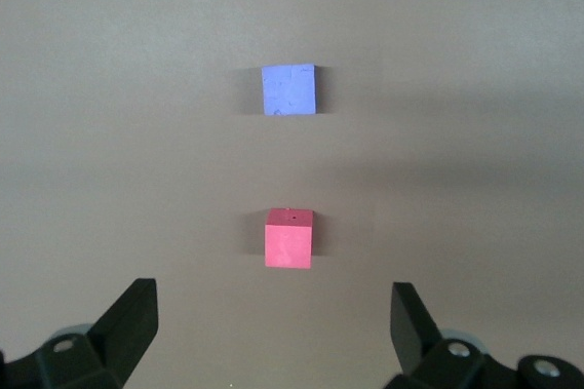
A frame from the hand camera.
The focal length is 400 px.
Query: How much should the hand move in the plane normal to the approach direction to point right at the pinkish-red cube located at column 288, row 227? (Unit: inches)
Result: left 0.2 and down 2.4
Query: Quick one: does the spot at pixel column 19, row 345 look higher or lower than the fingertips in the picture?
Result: lower
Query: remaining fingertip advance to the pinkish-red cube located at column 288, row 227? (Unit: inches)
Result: 13.5
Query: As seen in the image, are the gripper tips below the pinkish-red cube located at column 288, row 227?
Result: yes
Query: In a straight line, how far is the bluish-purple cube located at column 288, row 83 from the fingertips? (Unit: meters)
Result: 0.338
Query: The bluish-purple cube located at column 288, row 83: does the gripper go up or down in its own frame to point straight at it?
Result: up
